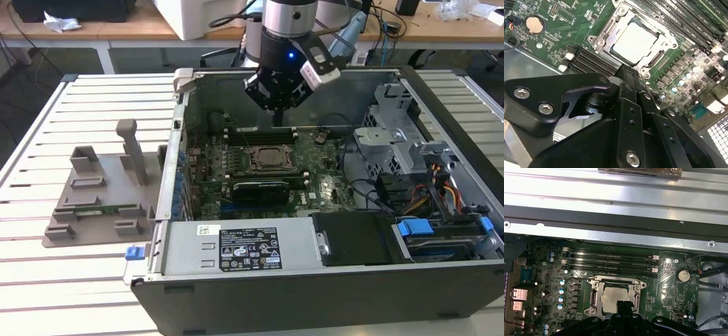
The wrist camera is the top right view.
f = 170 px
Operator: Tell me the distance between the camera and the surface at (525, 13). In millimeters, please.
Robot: 206
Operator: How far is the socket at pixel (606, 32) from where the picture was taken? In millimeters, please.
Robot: 212
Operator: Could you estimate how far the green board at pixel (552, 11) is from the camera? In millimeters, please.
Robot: 205
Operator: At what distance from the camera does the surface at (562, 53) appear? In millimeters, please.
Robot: 234
